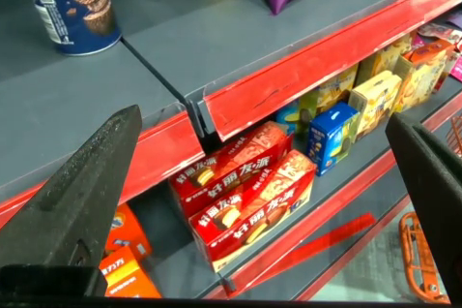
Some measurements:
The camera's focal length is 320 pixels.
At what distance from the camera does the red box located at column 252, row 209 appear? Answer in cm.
~52.1 centimetres.
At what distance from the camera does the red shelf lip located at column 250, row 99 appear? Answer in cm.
~27.8 centimetres.
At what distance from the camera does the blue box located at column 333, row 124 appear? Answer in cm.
~61.3 centimetres.
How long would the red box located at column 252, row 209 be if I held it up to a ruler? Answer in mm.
~243 millimetres.
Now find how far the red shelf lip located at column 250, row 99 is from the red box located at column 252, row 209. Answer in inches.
~11.3 inches.
